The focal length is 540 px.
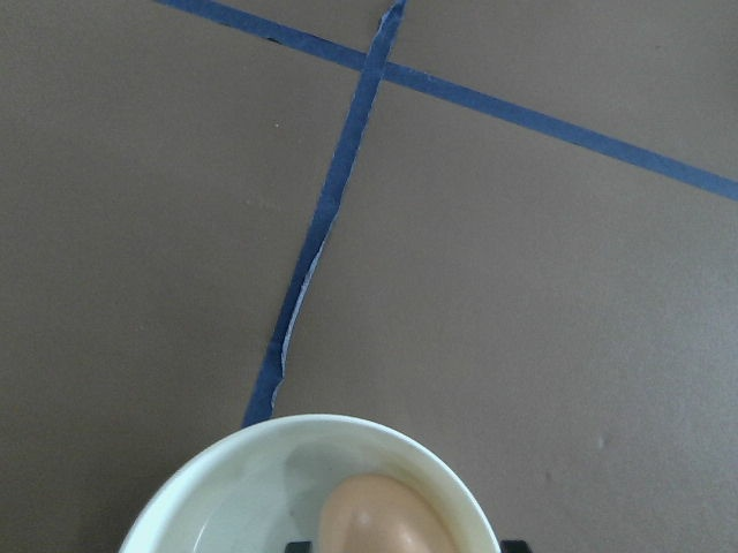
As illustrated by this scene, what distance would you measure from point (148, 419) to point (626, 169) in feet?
0.797

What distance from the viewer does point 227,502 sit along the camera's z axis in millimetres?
195

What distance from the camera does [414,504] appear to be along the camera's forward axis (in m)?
0.190

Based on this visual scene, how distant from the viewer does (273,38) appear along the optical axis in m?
0.249

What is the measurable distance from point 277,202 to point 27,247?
103mm

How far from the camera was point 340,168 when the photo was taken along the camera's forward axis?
0.791 feet

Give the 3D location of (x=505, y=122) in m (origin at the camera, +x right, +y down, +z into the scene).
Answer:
(0.065, -0.075, 0.256)

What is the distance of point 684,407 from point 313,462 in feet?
0.548

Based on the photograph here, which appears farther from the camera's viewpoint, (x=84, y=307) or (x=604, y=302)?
(x=604, y=302)

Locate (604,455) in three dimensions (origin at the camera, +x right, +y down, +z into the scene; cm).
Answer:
(10.2, 7.6, 23.0)

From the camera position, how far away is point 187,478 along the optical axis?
17.0cm

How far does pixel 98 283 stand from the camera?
21.8 centimetres

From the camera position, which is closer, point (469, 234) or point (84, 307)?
point (84, 307)

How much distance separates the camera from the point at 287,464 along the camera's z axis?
0.198 meters

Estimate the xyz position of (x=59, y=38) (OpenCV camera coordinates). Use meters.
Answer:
(-0.137, -0.107, 0.236)

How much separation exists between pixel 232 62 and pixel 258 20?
25 mm

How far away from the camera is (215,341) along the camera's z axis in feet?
0.719

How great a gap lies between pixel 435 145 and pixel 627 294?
11.2 centimetres

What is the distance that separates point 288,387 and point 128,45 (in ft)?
0.553

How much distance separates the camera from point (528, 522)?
221mm
